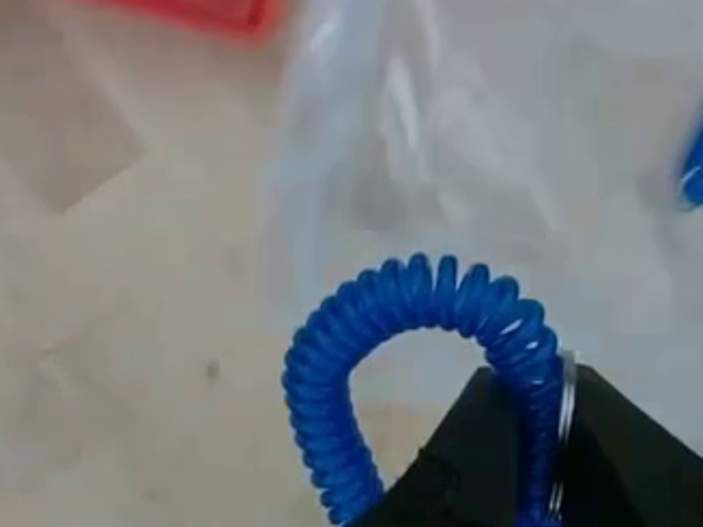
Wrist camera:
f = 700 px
So how far away from us is the blue spring keychain near column 407, row 371 in this picture?
Answer: 33.8 centimetres
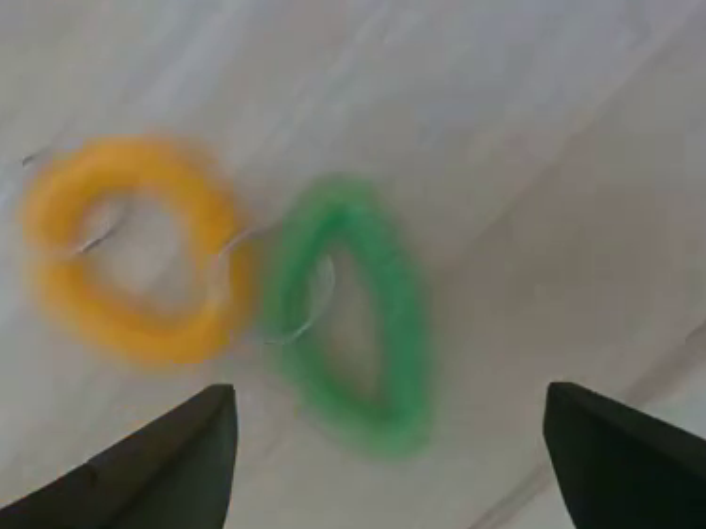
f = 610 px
So how far away from us is the green spring keychain near column 353, row 315 in this picture?
Answer: 13.1 centimetres
